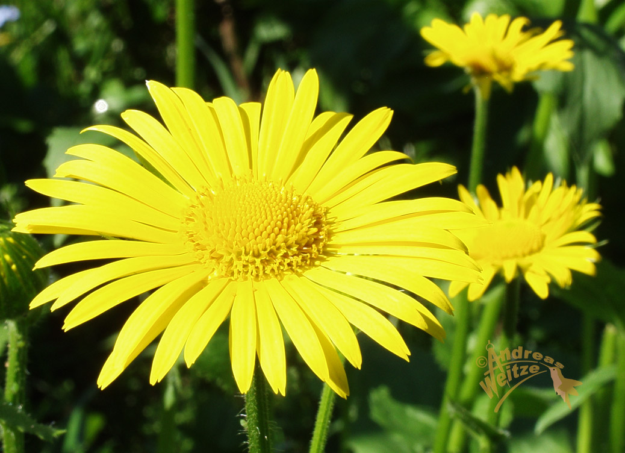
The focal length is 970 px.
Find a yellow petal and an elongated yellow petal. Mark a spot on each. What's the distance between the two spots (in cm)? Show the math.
Yellow petal: at (242, 336), depth ~ 11.8 cm
Elongated yellow petal: at (87, 223), depth ~ 12.4 cm
Difference in the image plane ~ 2.4 cm
Depth difference = 12.4 - 11.8 = 0.6 cm
Total distance = sqrt(difference in the image plane**2 + depth difference**2) = sqrt(2.4**2 + 0.6**2) = 2.5 cm
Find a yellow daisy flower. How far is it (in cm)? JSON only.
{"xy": [250, 235], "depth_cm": 13.9}
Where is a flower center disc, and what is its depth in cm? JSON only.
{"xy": [254, 229], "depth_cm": 14.1}
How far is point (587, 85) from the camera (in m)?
0.19
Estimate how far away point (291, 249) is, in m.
0.14
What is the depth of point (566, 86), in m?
0.18
